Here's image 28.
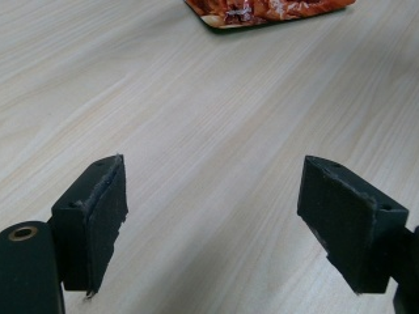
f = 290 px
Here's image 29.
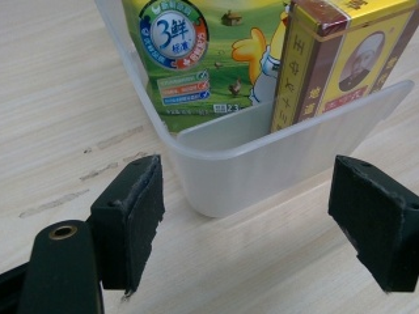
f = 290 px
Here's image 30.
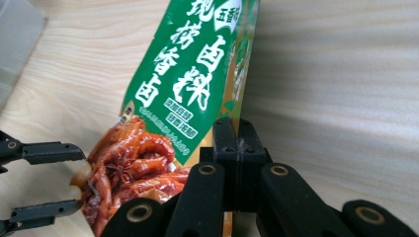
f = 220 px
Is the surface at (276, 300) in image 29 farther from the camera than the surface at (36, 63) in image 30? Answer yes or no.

No

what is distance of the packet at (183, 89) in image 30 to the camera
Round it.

~6 inches

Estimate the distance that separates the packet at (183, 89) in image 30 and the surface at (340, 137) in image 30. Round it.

~4 inches

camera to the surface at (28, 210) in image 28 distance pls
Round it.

~6 inches

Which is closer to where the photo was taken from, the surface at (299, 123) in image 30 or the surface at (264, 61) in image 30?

The surface at (299, 123) in image 30

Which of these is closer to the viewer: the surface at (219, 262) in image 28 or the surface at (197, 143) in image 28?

The surface at (219, 262) in image 28

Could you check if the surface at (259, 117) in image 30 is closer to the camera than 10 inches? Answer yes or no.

Yes

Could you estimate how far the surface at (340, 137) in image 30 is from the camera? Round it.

~4 inches

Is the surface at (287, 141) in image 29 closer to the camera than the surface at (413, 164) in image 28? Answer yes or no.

Yes

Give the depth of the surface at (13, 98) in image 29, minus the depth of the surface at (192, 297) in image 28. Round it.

5 inches

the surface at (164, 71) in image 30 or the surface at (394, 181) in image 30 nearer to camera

The surface at (394, 181) in image 30

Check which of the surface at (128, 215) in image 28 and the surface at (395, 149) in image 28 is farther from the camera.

The surface at (395, 149) in image 28

